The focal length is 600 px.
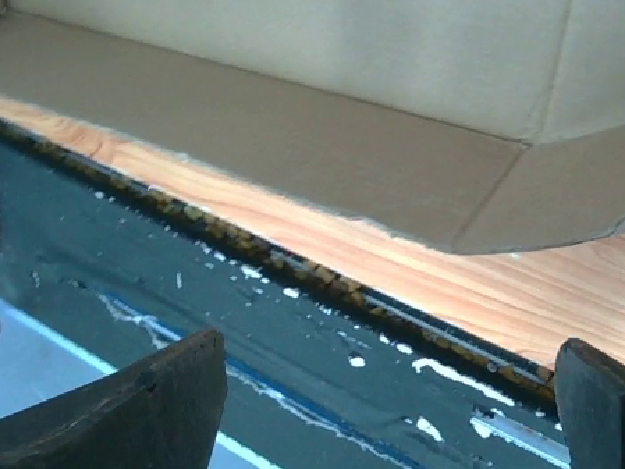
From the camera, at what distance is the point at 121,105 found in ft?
0.717

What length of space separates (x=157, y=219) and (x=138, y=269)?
0.037 m

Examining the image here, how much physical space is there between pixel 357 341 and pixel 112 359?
0.185 meters

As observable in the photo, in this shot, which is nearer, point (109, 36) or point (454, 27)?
point (454, 27)

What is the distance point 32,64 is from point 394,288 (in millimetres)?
163

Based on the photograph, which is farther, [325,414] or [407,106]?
[325,414]

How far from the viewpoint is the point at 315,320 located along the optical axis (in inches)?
10.74

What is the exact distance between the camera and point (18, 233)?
0.383 meters

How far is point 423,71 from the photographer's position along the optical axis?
7.74 inches

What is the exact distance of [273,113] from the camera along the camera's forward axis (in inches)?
8.27

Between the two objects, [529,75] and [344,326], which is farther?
[344,326]

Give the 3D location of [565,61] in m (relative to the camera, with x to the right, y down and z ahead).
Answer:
(0.075, -0.051, 0.169)

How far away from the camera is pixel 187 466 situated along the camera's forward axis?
12.7 cm

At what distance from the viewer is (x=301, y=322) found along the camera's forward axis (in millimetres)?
278

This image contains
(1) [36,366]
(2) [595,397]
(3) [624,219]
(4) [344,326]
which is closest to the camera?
(2) [595,397]

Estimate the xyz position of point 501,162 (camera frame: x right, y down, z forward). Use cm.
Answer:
(5.9, -2.2, 17.9)

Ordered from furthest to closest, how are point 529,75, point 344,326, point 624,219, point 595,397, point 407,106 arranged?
point 344,326 → point 407,106 → point 529,75 → point 624,219 → point 595,397

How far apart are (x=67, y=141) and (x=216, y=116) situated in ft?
0.474

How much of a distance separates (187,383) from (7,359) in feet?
1.290

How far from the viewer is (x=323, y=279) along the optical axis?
10.65 inches

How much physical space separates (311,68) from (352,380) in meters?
0.138

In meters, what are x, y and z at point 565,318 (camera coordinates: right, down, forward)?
(0.090, 0.029, 0.199)

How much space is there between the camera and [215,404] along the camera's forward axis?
0.474ft
